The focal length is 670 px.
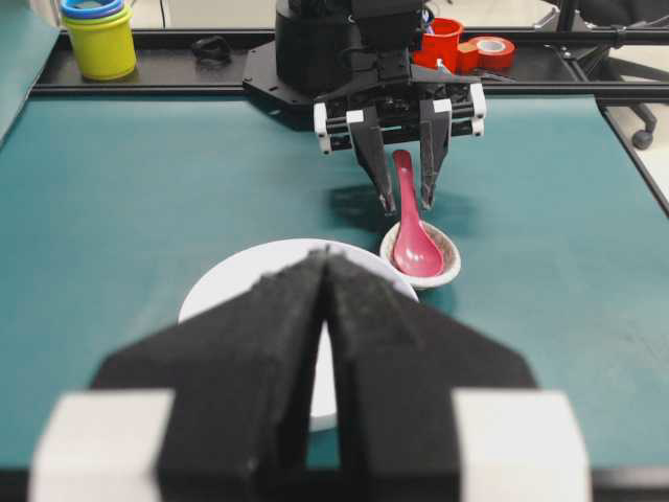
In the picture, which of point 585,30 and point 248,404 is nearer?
point 248,404

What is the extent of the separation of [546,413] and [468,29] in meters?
0.844

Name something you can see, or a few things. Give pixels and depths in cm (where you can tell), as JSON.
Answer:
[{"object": "bowl", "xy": [229, 289]}, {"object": "red tape roll", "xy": [489, 51], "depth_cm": 77.5}, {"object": "red cup", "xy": [445, 42], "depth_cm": 72.5}]

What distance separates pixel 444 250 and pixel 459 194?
10.6 centimetres

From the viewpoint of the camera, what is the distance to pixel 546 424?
0.058m

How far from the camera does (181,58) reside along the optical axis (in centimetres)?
79.8

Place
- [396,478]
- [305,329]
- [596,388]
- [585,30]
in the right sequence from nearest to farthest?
1. [396,478]
2. [305,329]
3. [596,388]
4. [585,30]

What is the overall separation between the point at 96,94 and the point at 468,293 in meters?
0.462

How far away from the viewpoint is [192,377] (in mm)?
63

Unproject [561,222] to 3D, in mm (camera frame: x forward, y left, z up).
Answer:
(543, -196, 20)

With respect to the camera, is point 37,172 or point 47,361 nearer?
point 47,361

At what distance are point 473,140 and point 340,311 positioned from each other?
0.588 meters

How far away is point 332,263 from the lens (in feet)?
0.346

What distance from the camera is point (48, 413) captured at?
40.3 cm

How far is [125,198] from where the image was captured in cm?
57.4

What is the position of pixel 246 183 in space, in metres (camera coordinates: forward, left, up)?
(0.592, 0.068, 0.056)

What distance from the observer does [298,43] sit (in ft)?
2.212

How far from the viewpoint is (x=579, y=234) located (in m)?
0.530
